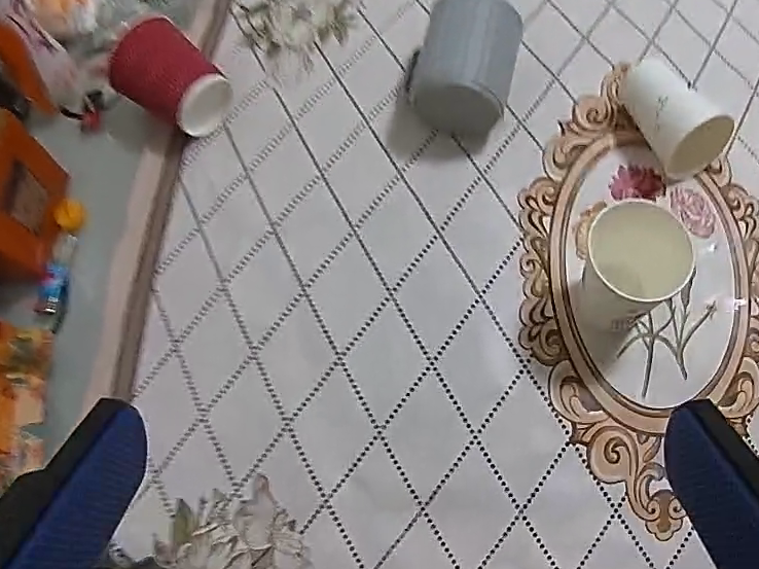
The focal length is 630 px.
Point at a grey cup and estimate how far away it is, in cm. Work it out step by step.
Position in the image: (466, 70)
Edge pixels: (417, 50), (511, 81)
Size in the image = √((511 − 417)² + (81 − 50)²) = 99 px
Real size ≈ 8.0 cm
Distance from the camera = focal length × real size / size in the image = 630 × 8.0 / 99 = 50.9 cm
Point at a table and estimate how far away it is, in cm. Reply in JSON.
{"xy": [355, 530], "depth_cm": 40.1}
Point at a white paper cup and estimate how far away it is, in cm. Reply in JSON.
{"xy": [634, 262], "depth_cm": 39.4}
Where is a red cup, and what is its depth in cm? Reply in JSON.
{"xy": [169, 76], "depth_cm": 52.1}
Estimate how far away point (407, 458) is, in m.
0.42
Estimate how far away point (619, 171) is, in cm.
51.3
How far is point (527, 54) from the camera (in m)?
0.58
